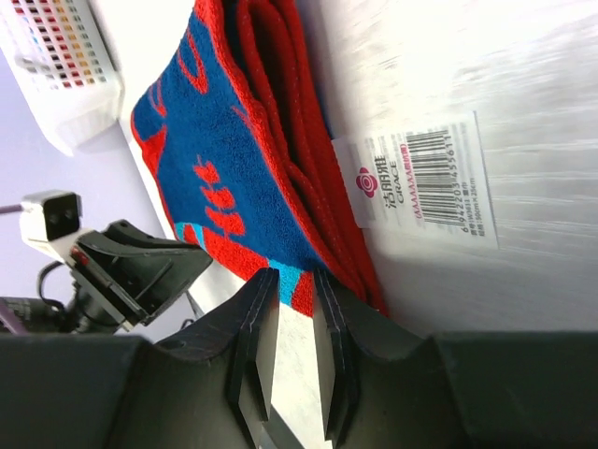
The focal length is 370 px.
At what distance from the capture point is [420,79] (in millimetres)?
80

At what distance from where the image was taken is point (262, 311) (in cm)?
9.6

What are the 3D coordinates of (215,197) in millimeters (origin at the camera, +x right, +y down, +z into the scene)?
(-48, -15, 218)

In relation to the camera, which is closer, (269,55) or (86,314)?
(269,55)

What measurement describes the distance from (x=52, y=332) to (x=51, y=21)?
35.3 cm

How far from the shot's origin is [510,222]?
69 mm

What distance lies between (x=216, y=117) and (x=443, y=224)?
0.110m

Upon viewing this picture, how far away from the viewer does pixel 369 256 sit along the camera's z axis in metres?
0.124

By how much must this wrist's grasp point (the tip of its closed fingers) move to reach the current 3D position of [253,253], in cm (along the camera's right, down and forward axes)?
(-2.0, -0.3, 4.4)

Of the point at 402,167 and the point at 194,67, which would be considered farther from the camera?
the point at 194,67

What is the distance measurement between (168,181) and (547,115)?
28.0 centimetres

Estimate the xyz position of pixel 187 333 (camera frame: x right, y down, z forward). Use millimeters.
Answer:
(-24, 24, 79)

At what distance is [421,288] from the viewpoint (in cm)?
10.1

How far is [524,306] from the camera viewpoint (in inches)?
2.88

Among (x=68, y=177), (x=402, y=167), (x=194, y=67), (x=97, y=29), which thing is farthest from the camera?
(x=68, y=177)

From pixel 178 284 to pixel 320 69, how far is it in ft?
0.911

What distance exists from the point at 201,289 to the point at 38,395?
0.575m

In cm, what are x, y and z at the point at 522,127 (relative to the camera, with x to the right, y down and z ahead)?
(4.0, -1.7, 6.5)

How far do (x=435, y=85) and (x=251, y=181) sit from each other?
92 millimetres

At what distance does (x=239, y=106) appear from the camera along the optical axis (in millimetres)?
125

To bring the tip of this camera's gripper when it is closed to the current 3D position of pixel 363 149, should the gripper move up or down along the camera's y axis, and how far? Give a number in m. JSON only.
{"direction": "up", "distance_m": 0.040}

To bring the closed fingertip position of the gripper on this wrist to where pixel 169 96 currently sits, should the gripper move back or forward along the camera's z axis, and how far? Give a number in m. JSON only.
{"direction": "forward", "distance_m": 0.052}

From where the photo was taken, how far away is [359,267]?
124 mm

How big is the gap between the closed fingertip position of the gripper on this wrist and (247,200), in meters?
0.041

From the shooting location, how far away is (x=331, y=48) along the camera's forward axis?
101 mm

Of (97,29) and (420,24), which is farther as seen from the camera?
(97,29)

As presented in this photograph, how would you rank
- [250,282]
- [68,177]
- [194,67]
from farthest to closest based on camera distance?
[68,177] → [194,67] → [250,282]
